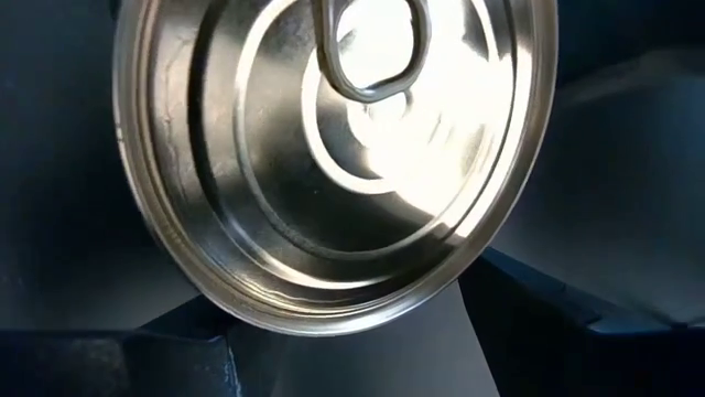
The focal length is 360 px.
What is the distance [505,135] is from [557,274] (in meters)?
0.156

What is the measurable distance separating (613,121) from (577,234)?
66 millimetres

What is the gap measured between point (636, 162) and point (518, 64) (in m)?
0.194

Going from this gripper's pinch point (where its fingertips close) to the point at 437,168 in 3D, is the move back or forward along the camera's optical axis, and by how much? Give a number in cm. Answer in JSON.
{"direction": "back", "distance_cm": 2.3}

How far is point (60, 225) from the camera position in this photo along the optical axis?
0.102 metres

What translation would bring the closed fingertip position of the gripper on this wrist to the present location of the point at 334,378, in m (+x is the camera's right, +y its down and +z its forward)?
(-0.018, 0.056, 0.039)

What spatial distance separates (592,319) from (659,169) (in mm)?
231

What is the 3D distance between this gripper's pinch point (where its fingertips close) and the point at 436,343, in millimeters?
84

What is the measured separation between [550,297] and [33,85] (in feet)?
0.449

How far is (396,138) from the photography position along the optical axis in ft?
0.283

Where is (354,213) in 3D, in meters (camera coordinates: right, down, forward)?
(0.001, 0.003, 0.085)

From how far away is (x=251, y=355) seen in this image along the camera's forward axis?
0.068 metres

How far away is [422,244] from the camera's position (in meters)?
0.084

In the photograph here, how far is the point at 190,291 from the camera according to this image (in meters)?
0.119

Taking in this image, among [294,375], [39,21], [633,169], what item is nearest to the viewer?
[39,21]

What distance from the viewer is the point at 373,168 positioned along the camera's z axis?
0.087m

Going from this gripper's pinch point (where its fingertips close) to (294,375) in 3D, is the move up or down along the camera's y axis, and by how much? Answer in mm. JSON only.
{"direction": "down", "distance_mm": 51}

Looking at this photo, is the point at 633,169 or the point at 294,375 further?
the point at 633,169

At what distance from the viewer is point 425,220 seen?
0.085m

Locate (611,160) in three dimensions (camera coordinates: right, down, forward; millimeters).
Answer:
(151, -23, 205)

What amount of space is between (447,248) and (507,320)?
20 mm

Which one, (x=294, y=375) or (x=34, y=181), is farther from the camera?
(x=294, y=375)

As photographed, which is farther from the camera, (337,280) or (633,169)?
(633,169)

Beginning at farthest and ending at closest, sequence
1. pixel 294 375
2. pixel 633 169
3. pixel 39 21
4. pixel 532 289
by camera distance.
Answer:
1. pixel 633 169
2. pixel 294 375
3. pixel 39 21
4. pixel 532 289

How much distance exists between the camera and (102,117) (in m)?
0.102

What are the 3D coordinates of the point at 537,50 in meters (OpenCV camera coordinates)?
(0.039, -0.032, 0.075)

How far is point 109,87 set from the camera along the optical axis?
0.332 ft
